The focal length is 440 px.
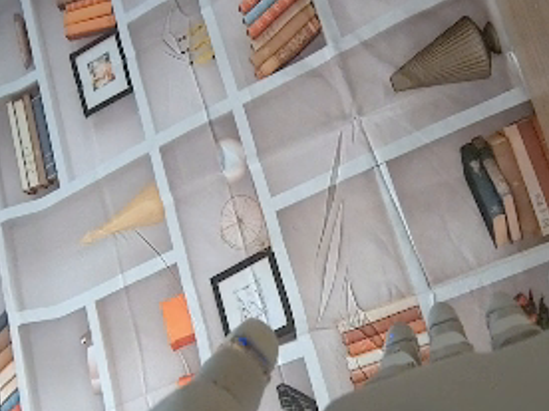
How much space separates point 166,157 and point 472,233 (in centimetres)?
41.7

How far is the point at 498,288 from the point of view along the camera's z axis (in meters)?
0.44

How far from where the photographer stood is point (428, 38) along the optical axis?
1.705 feet

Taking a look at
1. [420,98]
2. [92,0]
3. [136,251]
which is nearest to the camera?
[420,98]

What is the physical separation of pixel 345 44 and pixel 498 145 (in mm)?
224

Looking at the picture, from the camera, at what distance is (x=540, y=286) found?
422mm

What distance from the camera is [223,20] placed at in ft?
2.14

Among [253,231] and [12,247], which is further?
[12,247]

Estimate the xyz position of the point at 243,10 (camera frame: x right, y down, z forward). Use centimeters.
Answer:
(-3.3, -23.8, 64.0)

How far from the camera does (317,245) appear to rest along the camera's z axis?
1.748ft

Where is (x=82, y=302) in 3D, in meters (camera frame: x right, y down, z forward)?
(-0.256, 0.128, 0.667)

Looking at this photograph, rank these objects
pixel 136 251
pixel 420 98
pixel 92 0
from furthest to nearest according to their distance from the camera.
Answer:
pixel 92 0
pixel 136 251
pixel 420 98

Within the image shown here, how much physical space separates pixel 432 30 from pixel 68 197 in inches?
21.58

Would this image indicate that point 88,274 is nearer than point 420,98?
No

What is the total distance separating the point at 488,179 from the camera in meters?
0.46

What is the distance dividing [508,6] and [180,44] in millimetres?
435

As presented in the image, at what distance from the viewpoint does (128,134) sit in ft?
2.25

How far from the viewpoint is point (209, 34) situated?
2.154 feet

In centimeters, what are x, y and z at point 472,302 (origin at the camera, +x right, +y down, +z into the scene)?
(21.8, 9.9, 44.6)

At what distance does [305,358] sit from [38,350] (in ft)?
1.31

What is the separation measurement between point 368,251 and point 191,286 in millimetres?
238

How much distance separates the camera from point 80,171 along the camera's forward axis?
28.06 inches

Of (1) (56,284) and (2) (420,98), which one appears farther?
(1) (56,284)
